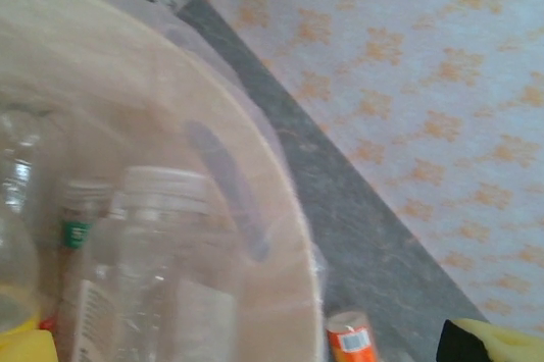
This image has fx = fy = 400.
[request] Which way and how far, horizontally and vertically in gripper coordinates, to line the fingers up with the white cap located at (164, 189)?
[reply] left: 0.049 metres, down: 0.033 metres
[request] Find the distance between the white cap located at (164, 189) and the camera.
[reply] 0.242 metres
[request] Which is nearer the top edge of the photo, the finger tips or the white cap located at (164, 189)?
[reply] the white cap located at (164, 189)
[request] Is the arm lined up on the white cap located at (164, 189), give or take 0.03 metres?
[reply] nope
